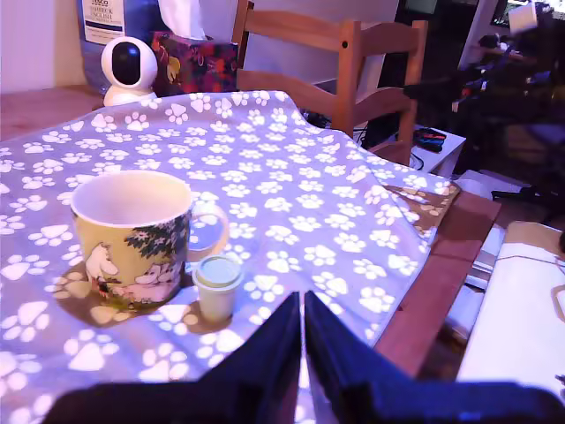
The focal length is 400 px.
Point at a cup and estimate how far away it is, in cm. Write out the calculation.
Pixel: (134, 215)
Endpoints: (139, 170), (169, 298)
Apparent span = √((169 - 139)² + (298 - 170)²) = 131 px
True span ≈ 10.4 cm
Distance from the camera = focal length × true span / apparent span = 400 × 10.4 / 131 = 31.8 cm
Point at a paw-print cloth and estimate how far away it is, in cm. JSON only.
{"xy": [336, 221], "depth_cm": 44.9}
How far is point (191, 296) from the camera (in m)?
0.317
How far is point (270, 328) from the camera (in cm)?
10.0
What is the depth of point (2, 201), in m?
0.390
